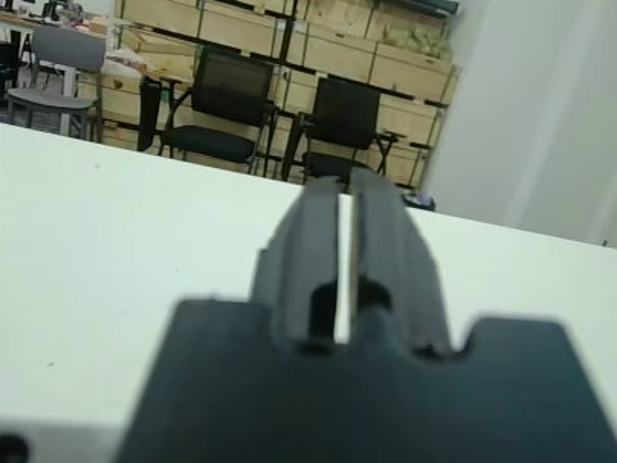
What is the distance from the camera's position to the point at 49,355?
25.2cm

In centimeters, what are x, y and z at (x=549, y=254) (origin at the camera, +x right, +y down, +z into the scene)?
(34.0, 3.3, 61.7)

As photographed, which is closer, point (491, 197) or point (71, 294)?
point (71, 294)

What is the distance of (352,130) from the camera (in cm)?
245.6

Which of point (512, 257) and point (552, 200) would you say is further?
point (552, 200)

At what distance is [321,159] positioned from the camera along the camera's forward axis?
8.022ft

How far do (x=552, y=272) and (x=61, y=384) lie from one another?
21.00 inches

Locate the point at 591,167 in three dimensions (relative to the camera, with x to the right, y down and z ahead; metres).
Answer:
(1.718, -0.390, 2.619)

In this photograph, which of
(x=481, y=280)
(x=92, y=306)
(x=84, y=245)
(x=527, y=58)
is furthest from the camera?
(x=527, y=58)

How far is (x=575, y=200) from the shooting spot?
2683mm

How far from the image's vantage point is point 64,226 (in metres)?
0.399

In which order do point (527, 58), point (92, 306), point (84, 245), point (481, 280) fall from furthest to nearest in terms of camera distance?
point (527, 58) > point (481, 280) > point (84, 245) > point (92, 306)

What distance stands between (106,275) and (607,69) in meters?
2.986

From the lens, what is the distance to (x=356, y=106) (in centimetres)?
242.5

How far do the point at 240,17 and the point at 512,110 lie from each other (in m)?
1.647

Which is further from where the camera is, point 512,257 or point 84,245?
point 512,257

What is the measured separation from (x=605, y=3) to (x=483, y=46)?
70.2cm

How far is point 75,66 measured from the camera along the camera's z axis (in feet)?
7.472

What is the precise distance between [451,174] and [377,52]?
0.843 metres

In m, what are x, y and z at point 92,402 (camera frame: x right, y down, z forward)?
(-0.104, 0.082, 0.226)

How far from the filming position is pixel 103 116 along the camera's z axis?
236.5cm

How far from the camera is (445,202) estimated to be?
2.746 m

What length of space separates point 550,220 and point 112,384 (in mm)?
2970
